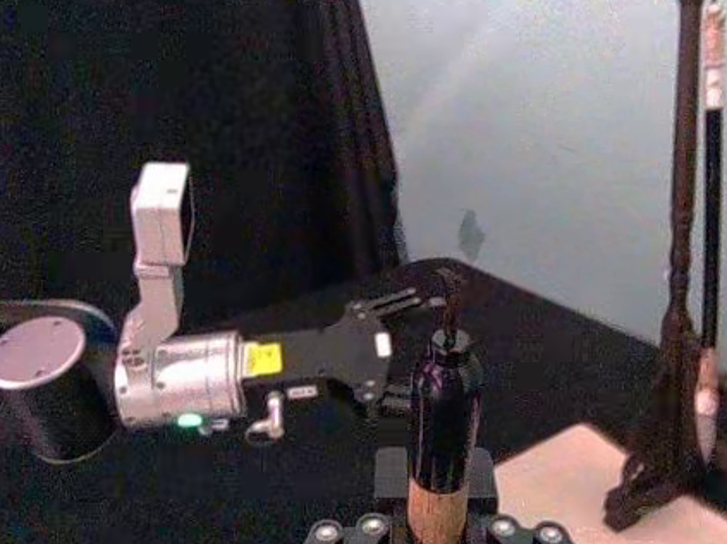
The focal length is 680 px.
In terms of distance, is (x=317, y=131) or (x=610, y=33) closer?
(x=610, y=33)

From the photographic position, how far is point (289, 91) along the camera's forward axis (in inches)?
40.01

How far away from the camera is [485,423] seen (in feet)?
1.913

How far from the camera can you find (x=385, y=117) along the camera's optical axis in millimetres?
1036

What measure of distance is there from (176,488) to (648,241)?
1.563 feet

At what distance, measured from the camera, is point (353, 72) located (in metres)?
1.017

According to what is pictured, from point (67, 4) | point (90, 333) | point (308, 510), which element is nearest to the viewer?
point (90, 333)

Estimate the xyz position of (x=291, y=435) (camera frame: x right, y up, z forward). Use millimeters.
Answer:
(-65, -148, 624)

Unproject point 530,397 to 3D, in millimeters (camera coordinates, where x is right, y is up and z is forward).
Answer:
(151, -113, 606)

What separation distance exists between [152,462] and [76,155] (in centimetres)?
46.5

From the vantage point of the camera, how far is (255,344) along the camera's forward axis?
0.457 meters

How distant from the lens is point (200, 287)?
101.5cm

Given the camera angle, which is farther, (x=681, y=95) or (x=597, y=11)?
(x=597, y=11)

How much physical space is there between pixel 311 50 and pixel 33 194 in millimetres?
437

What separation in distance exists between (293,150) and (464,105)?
1.017 feet

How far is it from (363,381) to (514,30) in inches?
18.10

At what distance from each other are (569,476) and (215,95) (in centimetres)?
71.8

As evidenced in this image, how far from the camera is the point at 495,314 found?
2.538 ft

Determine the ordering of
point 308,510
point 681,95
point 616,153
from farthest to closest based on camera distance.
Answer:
point 616,153, point 308,510, point 681,95

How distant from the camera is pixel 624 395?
58.0 cm

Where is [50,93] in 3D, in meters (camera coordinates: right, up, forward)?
(-0.396, 0.227, 0.871)

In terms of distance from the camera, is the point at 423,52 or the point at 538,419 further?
the point at 423,52

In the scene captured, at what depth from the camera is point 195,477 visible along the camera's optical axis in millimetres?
587
